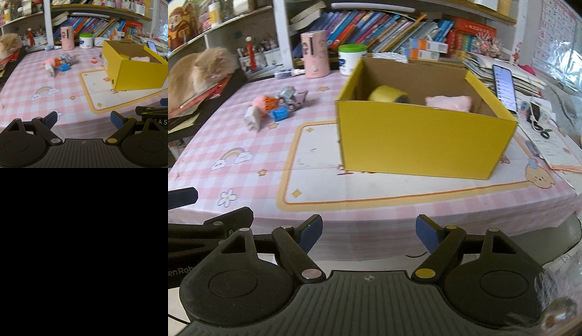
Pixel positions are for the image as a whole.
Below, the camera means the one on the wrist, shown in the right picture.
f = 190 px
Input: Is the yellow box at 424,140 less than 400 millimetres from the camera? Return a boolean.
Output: true
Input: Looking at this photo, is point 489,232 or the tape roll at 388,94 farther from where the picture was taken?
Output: I'd go with the tape roll at 388,94.
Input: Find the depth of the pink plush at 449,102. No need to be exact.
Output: I'd estimate 309 millimetres.
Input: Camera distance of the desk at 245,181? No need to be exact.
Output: Its depth is about 280 millimetres.
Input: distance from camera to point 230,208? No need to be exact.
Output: I'd say 243 millimetres.
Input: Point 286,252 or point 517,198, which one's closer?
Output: The nearer one is point 286,252.
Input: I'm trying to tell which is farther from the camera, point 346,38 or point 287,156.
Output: I think point 346,38.
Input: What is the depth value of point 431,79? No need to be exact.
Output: About 364 millimetres from the camera.
